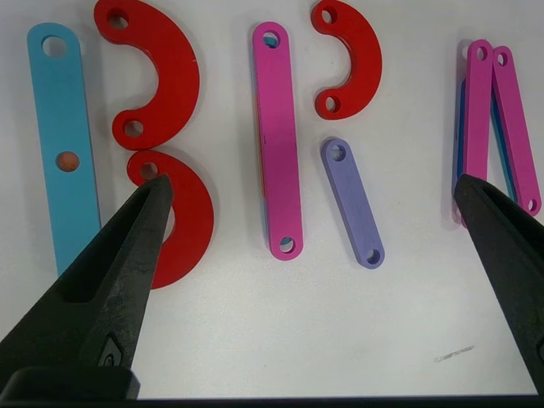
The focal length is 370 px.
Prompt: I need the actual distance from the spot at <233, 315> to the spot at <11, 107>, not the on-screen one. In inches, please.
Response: That's roughly 6.0 in.

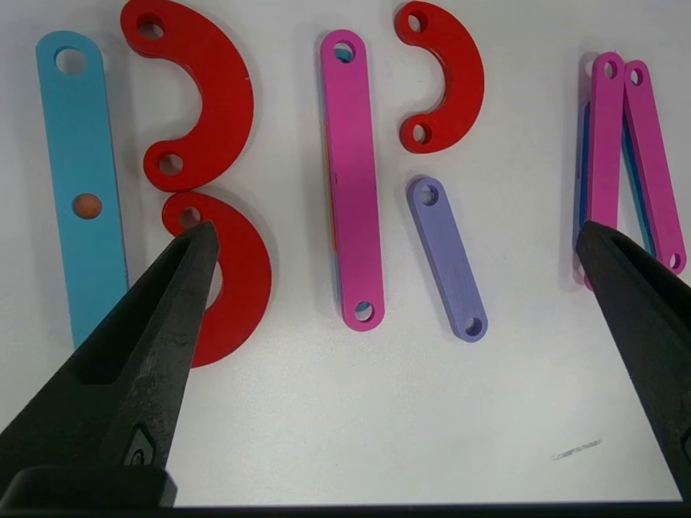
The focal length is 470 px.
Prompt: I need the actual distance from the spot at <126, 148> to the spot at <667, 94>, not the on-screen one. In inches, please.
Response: That's roughly 11.8 in.

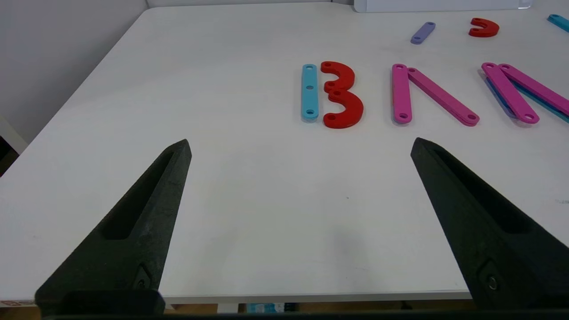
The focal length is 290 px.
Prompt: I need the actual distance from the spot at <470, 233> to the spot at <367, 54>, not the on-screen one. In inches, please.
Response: That's roughly 16.0 in.

